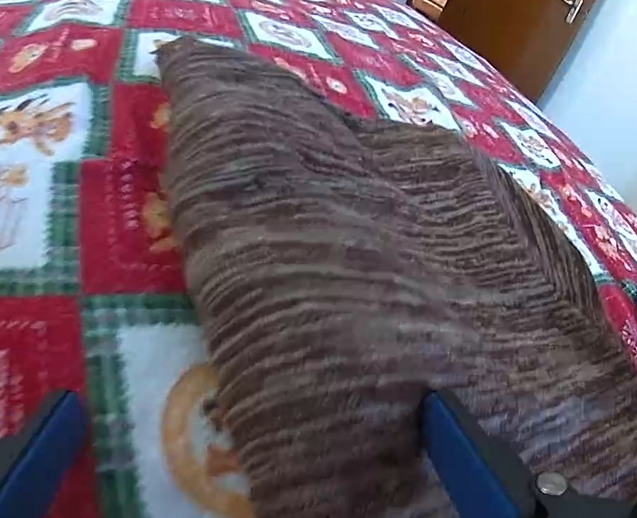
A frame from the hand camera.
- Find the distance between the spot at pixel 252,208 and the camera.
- The camera is 0.138 meters from the spot at pixel 252,208.
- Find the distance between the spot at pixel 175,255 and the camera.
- The camera is 0.153 meters from the spot at pixel 175,255.
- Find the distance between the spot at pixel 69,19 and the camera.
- The camera is 0.261 meters from the spot at pixel 69,19.
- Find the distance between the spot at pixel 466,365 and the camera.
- The camera is 0.133 meters from the spot at pixel 466,365.
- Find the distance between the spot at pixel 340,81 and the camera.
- The camera is 0.331 meters from the spot at pixel 340,81.
